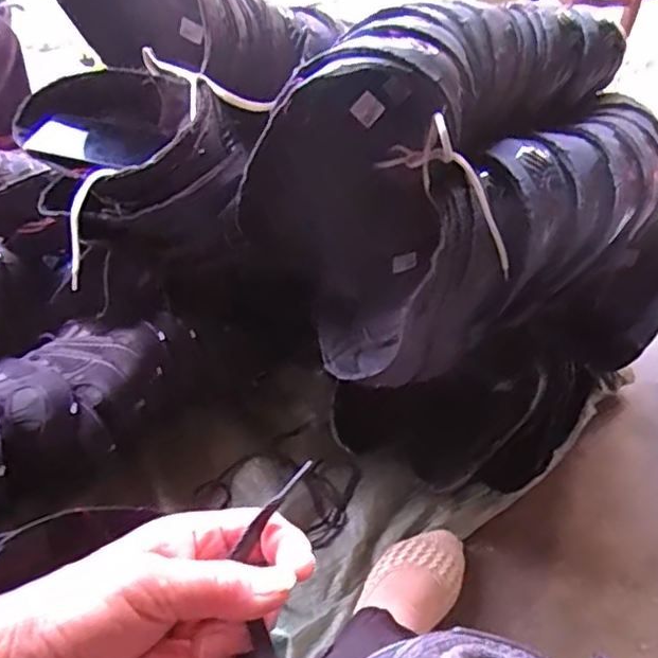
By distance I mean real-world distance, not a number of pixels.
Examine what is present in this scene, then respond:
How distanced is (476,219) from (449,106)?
10.7cm

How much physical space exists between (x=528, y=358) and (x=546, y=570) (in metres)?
0.253

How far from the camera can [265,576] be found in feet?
0.865

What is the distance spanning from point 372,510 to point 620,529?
31.5 centimetres

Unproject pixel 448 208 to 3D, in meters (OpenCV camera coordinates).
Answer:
(0.114, -0.115, 0.602)

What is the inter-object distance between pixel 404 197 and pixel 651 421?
0.529m

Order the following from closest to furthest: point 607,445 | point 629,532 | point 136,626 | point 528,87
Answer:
point 136,626
point 528,87
point 629,532
point 607,445

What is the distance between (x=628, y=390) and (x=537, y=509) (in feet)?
0.873

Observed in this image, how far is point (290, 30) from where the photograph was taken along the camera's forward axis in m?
0.712

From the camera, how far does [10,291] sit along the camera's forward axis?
0.848 m

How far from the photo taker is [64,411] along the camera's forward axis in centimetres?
73.3

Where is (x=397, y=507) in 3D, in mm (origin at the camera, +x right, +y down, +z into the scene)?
(85, 219, 801)

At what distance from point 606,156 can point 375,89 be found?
0.784ft

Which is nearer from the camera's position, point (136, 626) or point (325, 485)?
point (136, 626)

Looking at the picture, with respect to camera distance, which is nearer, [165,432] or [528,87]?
[528,87]

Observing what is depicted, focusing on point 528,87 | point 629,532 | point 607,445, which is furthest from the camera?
point 607,445

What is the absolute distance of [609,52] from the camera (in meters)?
0.689

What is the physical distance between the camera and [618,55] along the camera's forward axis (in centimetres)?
69.8

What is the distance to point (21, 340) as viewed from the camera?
84.2 cm

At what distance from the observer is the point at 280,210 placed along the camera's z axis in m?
0.687

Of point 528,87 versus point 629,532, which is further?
point 629,532

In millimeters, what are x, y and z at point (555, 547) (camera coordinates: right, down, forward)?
(278, 267, 790)

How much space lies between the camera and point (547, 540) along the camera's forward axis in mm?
795
